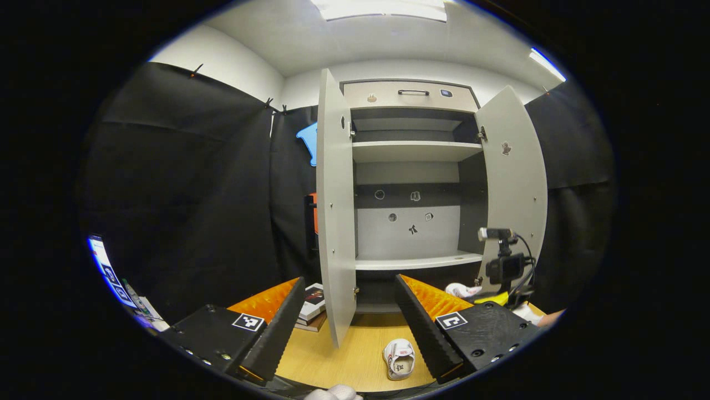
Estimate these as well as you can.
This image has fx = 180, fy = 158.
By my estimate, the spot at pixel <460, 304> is 83 mm from the camera.
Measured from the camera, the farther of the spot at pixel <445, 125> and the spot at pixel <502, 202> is the spot at pixel <445, 125>.
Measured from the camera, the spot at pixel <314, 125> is 992 mm away.
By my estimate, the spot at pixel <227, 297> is 573 mm from the camera.
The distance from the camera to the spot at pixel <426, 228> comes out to 762 mm.
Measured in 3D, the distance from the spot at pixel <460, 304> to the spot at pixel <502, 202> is 479 mm.
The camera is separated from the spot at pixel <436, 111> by 518 mm.
